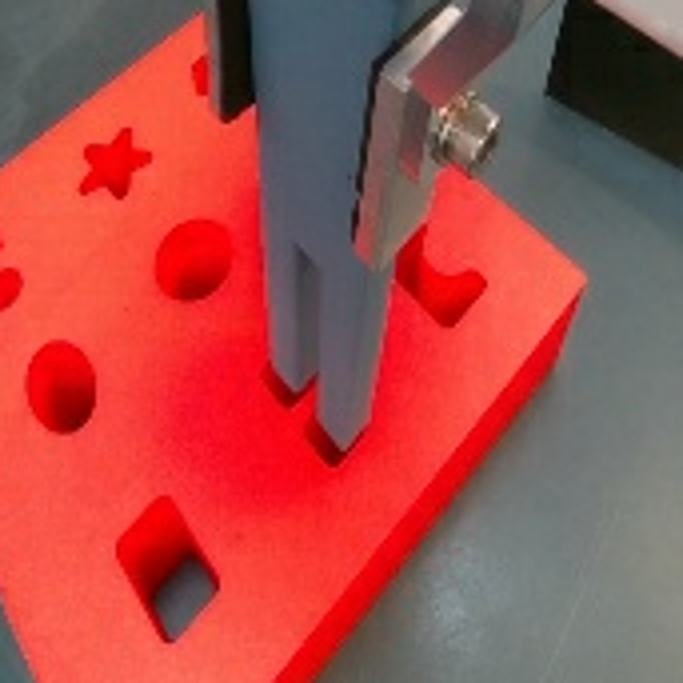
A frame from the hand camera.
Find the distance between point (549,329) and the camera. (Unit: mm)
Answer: Estimated at 257 mm.
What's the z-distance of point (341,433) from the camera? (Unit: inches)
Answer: Maybe 8.4 in.
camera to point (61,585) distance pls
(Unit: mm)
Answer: About 214 mm from the camera.
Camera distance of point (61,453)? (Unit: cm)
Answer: 23.4 cm from the camera.
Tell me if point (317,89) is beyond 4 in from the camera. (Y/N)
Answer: Y
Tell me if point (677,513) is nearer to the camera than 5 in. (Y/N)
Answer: N
